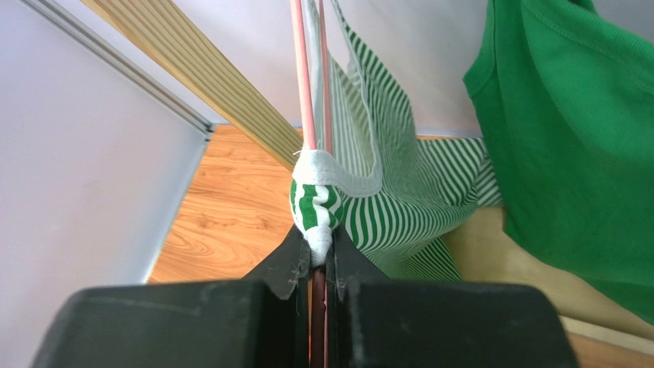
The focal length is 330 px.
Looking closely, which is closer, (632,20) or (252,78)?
(632,20)

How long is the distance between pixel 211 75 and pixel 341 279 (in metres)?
0.285

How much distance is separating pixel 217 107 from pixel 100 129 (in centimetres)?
59.2

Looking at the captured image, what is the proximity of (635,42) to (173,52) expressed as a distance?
30.5cm

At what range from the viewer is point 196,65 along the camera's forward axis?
294 millimetres

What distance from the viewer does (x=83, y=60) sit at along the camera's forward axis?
0.707m

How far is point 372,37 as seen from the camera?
0.466m

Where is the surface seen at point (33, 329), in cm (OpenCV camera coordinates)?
(-61.4, 31.1, 69.3)

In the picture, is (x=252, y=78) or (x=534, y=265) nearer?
(x=534, y=265)

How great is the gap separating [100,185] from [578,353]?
3.092 feet

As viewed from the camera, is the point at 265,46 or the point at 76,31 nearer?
the point at 265,46

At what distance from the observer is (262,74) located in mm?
638

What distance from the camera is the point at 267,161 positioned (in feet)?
2.614

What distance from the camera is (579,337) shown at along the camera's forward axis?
401 mm

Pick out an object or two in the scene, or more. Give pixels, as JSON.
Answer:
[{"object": "thin pink wire hanger", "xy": [301, 76]}, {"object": "plain dark green garment", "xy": [568, 138]}]

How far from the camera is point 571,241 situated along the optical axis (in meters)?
0.341

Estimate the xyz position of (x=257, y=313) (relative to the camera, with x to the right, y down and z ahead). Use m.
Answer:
(-0.007, 0.014, 0.036)

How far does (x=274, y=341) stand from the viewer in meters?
0.046
